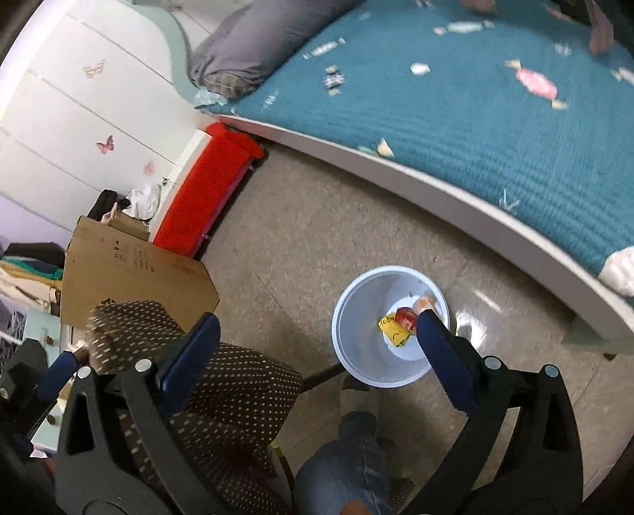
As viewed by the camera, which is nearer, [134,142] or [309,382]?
[309,382]

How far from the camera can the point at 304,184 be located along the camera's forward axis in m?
1.114

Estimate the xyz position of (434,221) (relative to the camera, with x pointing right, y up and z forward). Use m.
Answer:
(0.370, 0.072, 0.721)

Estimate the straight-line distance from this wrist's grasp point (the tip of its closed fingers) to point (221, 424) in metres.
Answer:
0.203

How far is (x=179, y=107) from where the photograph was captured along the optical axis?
1162 mm

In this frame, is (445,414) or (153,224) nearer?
(445,414)

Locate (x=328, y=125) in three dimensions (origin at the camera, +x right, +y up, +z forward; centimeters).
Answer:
(2.1, 26.1, 49.4)

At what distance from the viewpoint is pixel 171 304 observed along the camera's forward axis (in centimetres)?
102.6

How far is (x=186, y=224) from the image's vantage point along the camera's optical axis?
124.2cm

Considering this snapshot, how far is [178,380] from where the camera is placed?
0.212ft

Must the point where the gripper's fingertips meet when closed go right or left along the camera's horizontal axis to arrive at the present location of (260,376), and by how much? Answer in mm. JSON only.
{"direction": "left", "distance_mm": 91}

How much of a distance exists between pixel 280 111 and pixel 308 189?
1.551 ft

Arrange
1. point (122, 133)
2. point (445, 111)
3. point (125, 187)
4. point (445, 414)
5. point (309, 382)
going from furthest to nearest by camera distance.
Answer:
point (125, 187) → point (122, 133) → point (445, 414) → point (309, 382) → point (445, 111)

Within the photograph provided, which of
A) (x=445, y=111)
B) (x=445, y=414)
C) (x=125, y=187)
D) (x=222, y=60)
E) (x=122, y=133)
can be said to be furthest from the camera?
(x=125, y=187)

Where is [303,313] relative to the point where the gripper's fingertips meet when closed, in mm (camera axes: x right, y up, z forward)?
(-59, -224, 762)

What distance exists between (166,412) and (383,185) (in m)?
0.549

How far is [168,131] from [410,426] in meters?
1.864

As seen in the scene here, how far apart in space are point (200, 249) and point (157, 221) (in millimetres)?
372

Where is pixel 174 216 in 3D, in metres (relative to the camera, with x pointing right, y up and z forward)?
(-0.789, 0.151, 1.171)

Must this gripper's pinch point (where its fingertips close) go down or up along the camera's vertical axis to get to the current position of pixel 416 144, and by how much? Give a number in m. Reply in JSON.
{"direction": "up", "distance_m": 0.196}

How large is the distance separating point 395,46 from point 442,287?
2.294 feet

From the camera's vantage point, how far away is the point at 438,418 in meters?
0.508

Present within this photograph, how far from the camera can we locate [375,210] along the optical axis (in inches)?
33.85

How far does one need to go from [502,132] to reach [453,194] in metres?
0.134

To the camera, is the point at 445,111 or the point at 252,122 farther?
the point at 252,122

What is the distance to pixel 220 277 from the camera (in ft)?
4.110

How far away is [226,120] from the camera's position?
1.095 m
